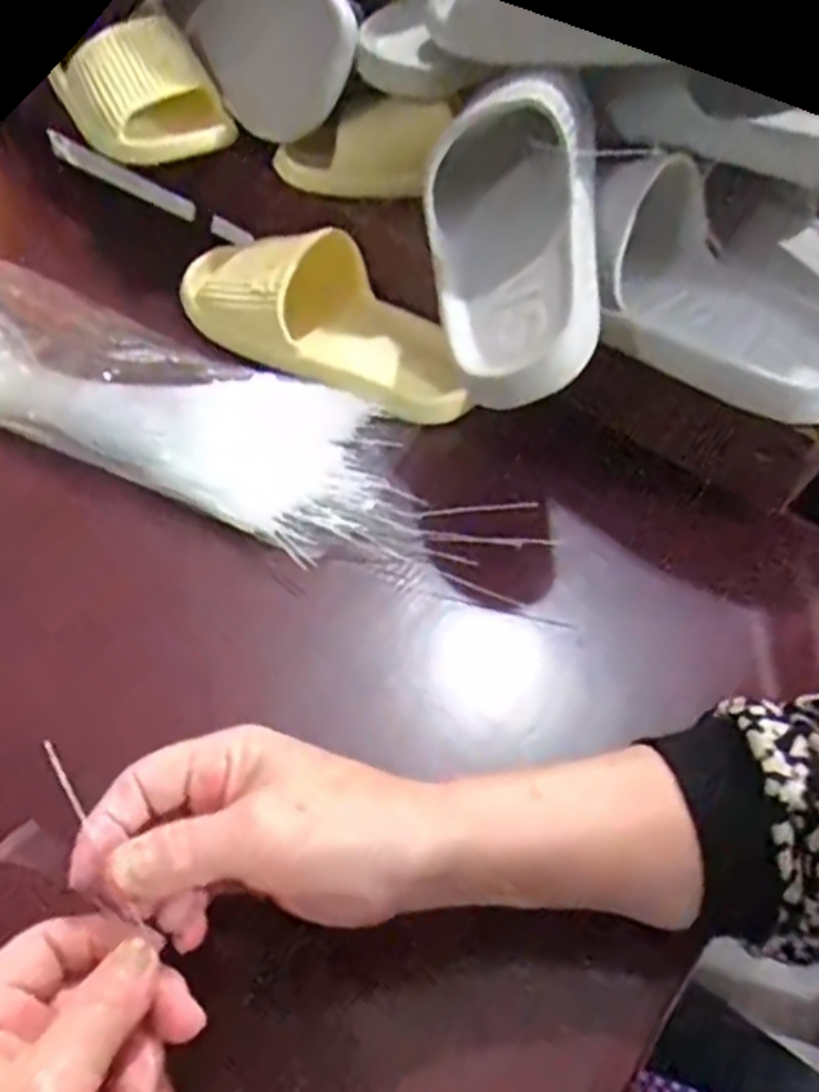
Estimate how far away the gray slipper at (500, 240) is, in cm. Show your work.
Opposite edges: (504, 77), (517, 408)
True size across the line of sight ≈ 19.5 cm
Apparent size = √((517 − 504)² + (408 − 77)²) = 331 px
Focal length ≈ 860 px
Depth = focal length × true size ÷ apparent size = 860 × 19.5 ÷ 331 = 50.7 cm
